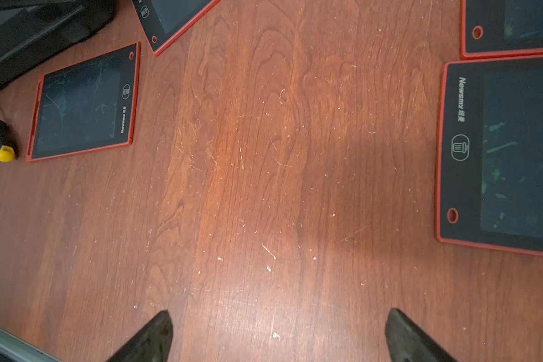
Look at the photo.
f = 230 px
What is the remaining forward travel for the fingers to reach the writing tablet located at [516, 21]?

about 0.170 m

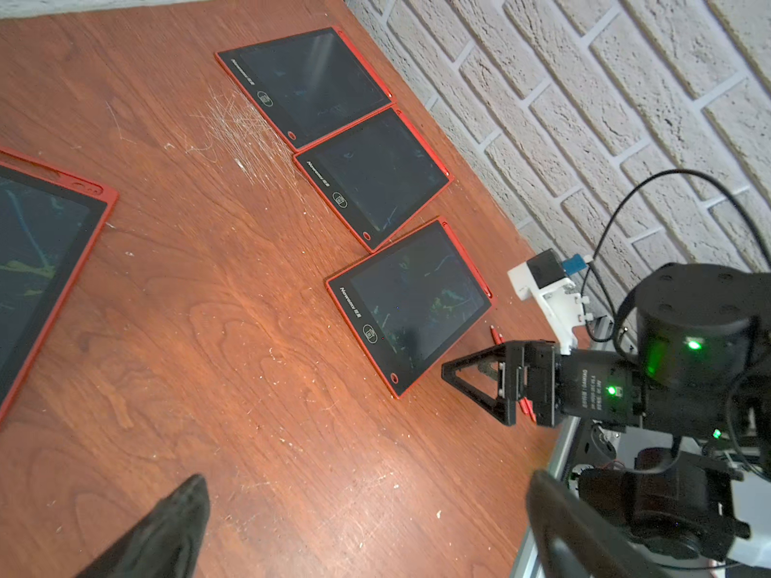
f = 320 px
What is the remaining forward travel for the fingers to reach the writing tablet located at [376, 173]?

about 0.396 m

